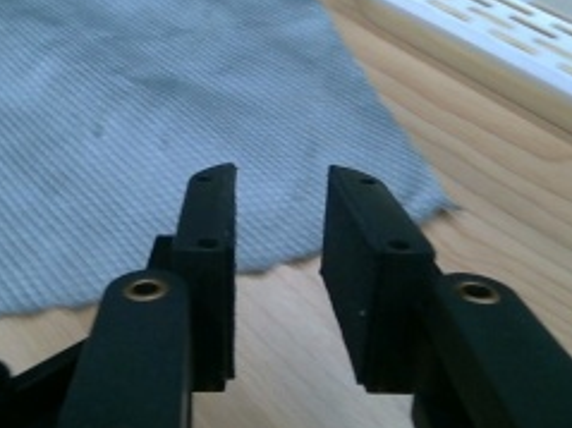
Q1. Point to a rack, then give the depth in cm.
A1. <558, 37>, 23.2 centimetres

